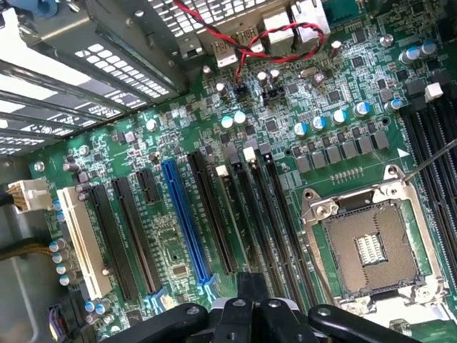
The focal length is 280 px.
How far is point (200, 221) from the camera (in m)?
0.209
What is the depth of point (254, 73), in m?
0.197
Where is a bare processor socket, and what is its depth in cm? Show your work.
Pixel: (368, 246)
Edge pixels: (358, 209), (384, 291)
Size in the image = sqrt((384 - 358)^2 + (291 - 209)^2) = 86 px
Actual size: about 5.8 cm
Depth = focal length * actual size / size in the image = 280 * 5.8 / 86 = 18.9 cm
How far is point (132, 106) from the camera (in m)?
0.202
